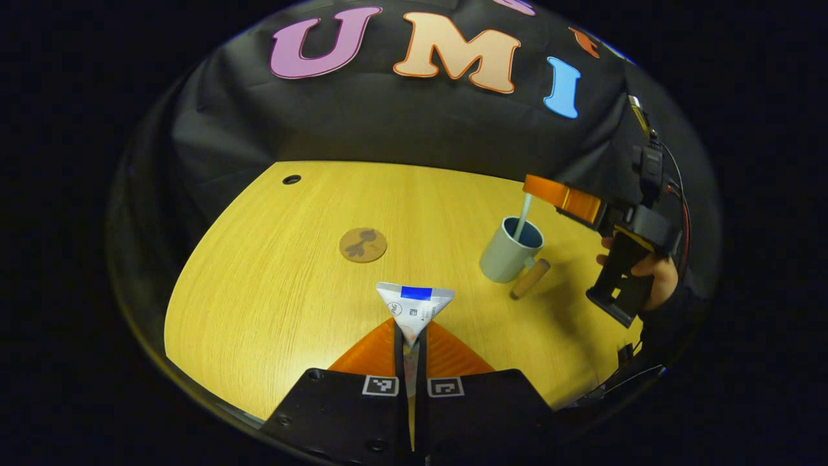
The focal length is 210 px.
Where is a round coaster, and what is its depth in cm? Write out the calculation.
Position in the image: (363, 244)
Edges: (339, 245), (387, 245)
Size in the image = 387 − 339 = 48 px
True size ≈ 8.5 cm
Depth = focal length × true size / size in the image = 210 × 8.5 / 48 = 37.2 cm
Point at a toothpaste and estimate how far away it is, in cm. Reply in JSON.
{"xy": [415, 305], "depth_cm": 12.5}
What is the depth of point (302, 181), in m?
0.487
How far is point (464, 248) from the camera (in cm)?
38.1
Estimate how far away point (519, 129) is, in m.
0.527
